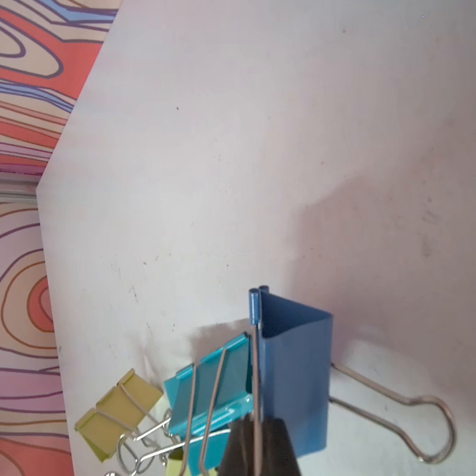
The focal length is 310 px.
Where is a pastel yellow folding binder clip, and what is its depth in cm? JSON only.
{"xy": [124, 406], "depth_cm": 22.4}
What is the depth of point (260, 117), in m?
0.15
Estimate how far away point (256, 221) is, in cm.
15.7
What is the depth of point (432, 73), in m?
0.10
